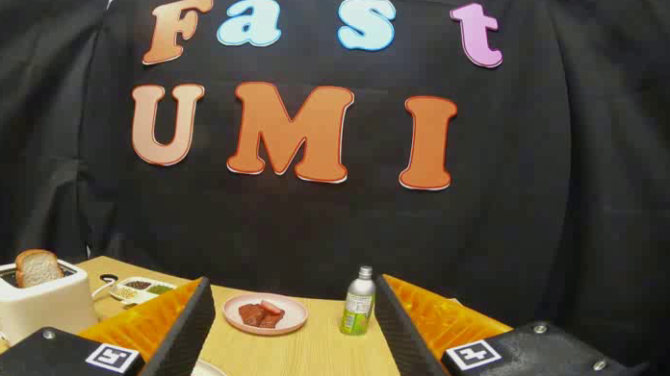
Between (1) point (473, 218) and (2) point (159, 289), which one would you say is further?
(1) point (473, 218)

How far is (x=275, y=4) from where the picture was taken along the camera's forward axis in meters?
0.904

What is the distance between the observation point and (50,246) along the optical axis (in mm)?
806

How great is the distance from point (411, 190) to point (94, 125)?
119.4 cm

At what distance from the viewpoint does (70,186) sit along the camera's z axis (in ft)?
2.999

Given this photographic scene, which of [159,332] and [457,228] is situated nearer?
[159,332]

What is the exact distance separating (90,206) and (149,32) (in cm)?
83.9

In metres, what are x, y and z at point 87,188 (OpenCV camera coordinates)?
(-0.960, 0.036, 0.963)

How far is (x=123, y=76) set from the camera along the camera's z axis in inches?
37.61

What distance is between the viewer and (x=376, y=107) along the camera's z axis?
888 mm

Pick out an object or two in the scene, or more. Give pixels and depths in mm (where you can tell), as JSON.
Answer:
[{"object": "wooden worktop", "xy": [289, 363], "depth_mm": 490}, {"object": "white toaster", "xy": [33, 304]}]

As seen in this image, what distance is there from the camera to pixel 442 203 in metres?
0.888

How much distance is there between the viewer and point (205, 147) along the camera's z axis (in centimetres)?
93.2

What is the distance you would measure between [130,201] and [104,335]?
1115 millimetres

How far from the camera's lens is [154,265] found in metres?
0.982

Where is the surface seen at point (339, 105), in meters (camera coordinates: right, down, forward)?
(0.016, -0.274, 0.888)

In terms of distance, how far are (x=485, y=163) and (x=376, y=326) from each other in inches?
23.63

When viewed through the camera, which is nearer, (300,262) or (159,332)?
(159,332)
